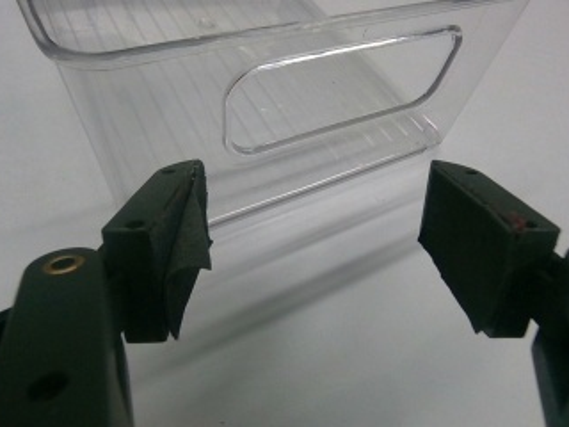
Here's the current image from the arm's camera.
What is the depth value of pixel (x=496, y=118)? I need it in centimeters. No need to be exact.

I'd estimate 21 cm.

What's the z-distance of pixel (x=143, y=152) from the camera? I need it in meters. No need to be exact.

It's about 0.10 m away.

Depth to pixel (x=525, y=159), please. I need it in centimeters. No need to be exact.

20 cm from the camera.

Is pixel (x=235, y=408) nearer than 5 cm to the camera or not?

Nope

